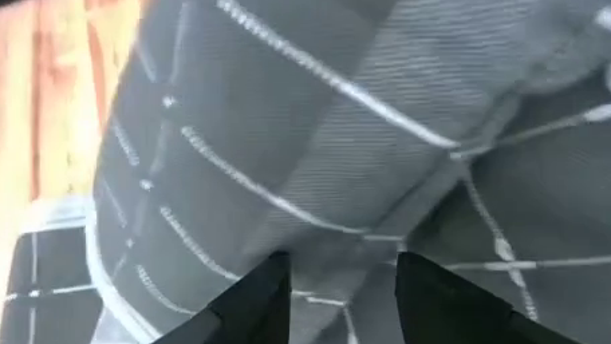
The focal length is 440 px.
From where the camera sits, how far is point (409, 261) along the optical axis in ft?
0.319

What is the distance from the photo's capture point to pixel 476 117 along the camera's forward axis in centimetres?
8.4

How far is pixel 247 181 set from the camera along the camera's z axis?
0.103 meters

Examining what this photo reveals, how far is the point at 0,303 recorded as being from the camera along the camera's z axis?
198 millimetres

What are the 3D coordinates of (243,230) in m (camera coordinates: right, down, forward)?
(-0.016, 0.015, 0.109)

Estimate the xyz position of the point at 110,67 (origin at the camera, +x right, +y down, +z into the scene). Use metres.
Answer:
(-0.134, -0.071, 0.298)

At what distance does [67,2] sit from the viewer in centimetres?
35.6

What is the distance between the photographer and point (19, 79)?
0.997 feet

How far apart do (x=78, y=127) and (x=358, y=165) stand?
0.763 ft

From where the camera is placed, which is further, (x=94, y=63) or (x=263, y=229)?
(x=94, y=63)

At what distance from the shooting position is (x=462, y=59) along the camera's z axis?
79 millimetres

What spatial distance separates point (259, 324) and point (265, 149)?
0.042 metres

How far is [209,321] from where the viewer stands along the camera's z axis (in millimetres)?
67

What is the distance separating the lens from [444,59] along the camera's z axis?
0.261 feet

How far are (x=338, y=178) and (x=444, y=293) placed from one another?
0.032 metres

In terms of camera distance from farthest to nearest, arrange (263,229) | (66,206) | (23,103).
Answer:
(23,103)
(66,206)
(263,229)

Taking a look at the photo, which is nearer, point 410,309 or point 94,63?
point 410,309

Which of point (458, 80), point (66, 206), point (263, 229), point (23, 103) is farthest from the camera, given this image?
point (23, 103)

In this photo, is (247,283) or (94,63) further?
(94,63)

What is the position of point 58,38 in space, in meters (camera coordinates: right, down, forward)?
(-0.188, -0.101, 0.328)

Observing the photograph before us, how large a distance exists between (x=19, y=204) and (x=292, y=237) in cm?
20.4

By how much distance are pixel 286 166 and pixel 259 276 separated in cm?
2.5

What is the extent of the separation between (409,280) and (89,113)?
0.818ft
